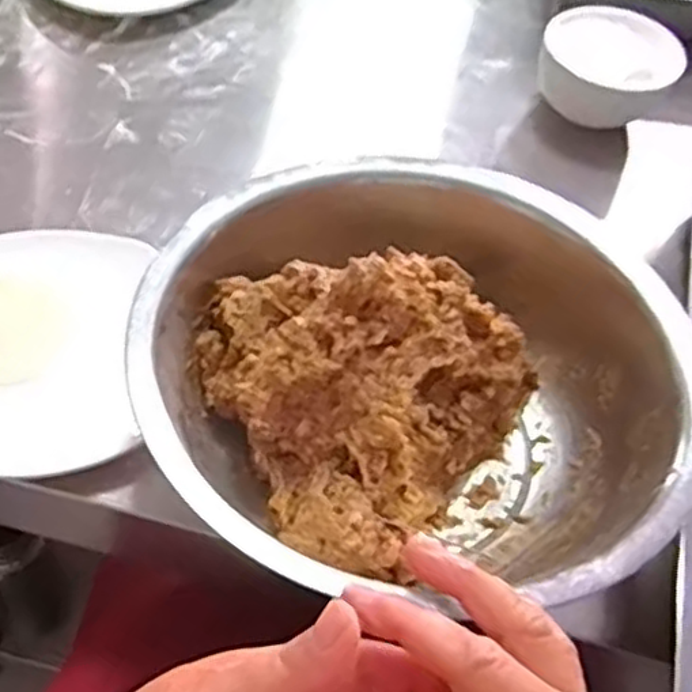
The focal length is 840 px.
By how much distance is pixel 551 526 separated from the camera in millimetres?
454

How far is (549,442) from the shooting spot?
50.0 cm

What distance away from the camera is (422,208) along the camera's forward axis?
20.73 inches

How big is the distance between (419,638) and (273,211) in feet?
0.985

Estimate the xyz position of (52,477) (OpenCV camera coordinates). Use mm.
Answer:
(-161, 72, 440)

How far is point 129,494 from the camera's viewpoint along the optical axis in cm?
45.0

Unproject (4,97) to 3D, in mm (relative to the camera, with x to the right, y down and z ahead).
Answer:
(-260, -184, 652)

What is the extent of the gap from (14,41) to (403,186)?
0.372 meters

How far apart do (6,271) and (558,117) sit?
420mm

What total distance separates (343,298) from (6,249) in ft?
0.788

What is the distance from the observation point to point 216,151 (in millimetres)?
645

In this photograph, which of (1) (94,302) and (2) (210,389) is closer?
(2) (210,389)

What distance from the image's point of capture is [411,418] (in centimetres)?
43.6

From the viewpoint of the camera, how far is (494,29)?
0.749m

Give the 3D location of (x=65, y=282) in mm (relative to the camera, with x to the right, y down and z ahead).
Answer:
(-177, -39, 527)

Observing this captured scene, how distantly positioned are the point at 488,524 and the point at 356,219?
194mm

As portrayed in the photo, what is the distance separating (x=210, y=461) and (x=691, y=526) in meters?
0.245

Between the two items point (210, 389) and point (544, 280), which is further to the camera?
point (544, 280)

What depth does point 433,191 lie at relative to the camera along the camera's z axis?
0.523 meters

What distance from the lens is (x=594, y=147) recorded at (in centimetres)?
70.4
